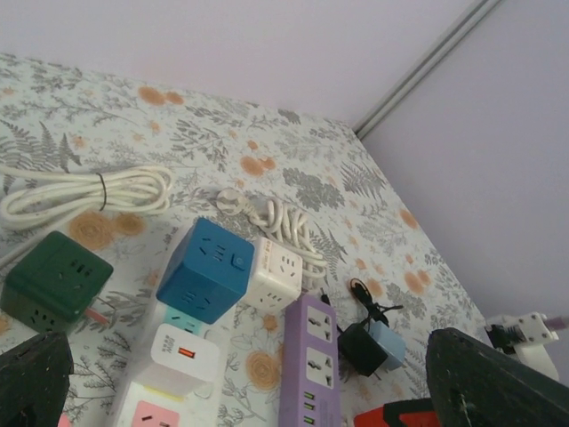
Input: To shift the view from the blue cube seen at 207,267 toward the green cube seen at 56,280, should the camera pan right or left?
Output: left
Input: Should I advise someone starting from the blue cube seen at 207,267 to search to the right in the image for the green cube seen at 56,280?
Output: no
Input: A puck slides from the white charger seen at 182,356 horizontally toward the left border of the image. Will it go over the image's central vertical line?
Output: no
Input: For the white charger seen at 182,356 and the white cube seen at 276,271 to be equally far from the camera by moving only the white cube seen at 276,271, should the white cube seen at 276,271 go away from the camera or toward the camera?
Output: toward the camera
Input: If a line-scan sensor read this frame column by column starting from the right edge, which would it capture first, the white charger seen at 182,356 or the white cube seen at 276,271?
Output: the white cube
